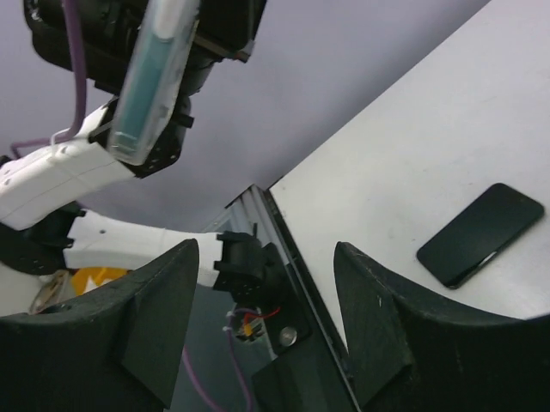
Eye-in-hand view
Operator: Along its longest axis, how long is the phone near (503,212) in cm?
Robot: 14.5 centimetres
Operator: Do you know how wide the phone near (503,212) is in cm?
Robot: 6.8 centimetres
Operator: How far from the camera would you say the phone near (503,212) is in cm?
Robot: 41.3 centimetres
